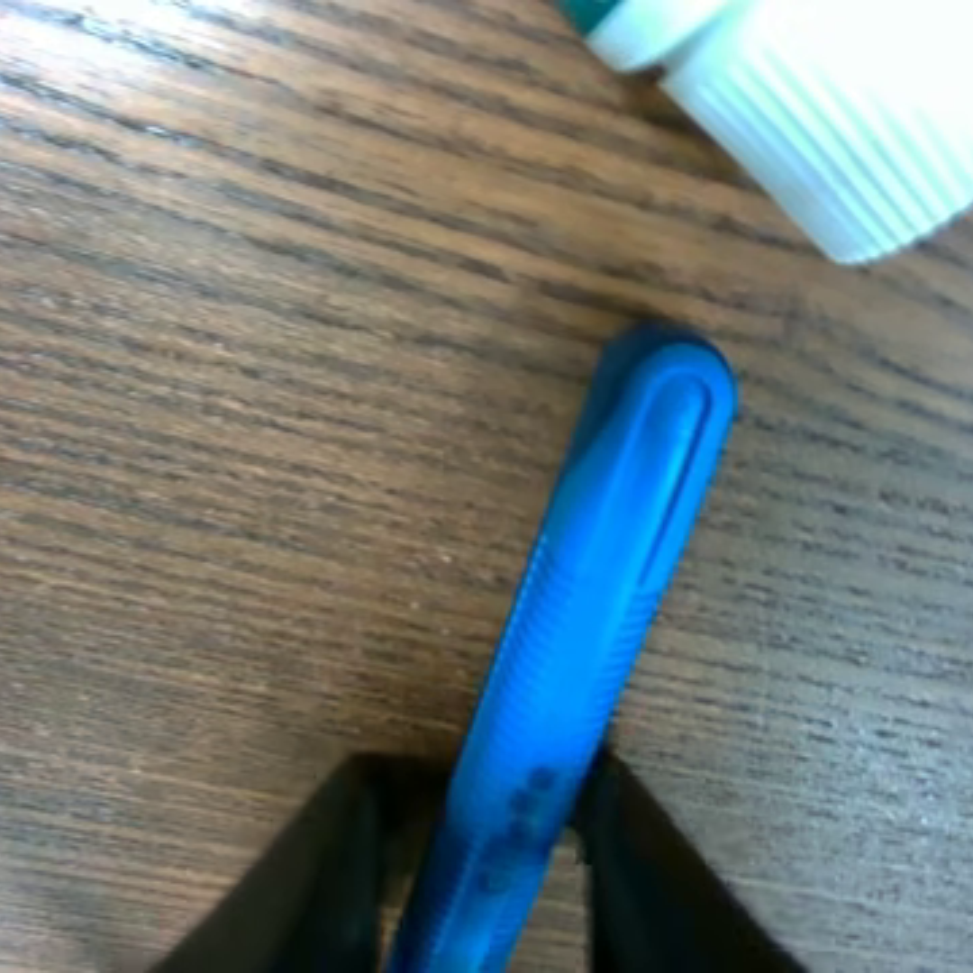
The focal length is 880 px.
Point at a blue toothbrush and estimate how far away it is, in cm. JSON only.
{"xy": [660, 401], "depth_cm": 6.7}
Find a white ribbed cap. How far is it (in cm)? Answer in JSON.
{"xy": [877, 104], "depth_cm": 5.1}
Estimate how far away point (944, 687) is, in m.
0.090
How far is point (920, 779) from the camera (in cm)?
9.5
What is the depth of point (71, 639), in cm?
8.7
